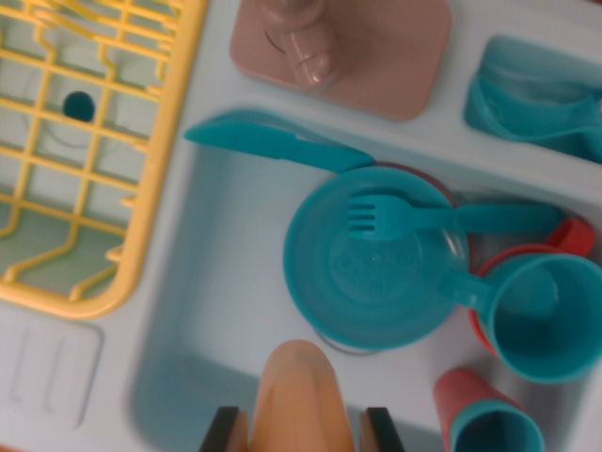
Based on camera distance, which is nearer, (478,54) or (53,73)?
(478,54)

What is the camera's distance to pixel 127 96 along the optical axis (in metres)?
0.310

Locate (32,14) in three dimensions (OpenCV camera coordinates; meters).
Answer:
(-0.133, -0.106, 0.283)

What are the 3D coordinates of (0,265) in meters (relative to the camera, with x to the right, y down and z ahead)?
(-0.143, 0.016, 0.272)

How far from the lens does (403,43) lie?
0.762 feet

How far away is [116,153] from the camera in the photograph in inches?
12.34

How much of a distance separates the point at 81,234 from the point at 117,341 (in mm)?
80

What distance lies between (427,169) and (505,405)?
0.384 ft

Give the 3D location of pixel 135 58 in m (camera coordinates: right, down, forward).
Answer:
(-0.089, -0.091, 0.304)

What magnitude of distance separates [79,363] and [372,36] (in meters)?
0.194

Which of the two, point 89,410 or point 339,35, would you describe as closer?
point 339,35

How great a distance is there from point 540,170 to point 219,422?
0.183 metres

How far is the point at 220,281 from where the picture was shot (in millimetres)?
320

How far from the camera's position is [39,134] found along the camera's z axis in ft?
1.030

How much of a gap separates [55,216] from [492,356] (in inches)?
9.92

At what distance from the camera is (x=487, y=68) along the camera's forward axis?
268 mm

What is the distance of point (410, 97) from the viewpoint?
0.237 metres

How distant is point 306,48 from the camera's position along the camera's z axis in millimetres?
197

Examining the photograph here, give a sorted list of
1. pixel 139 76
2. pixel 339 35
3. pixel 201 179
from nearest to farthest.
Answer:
pixel 339 35 < pixel 201 179 < pixel 139 76

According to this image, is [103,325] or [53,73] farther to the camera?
[53,73]

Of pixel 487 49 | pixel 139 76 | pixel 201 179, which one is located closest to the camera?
pixel 487 49

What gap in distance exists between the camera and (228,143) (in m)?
0.260

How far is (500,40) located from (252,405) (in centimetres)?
22.9
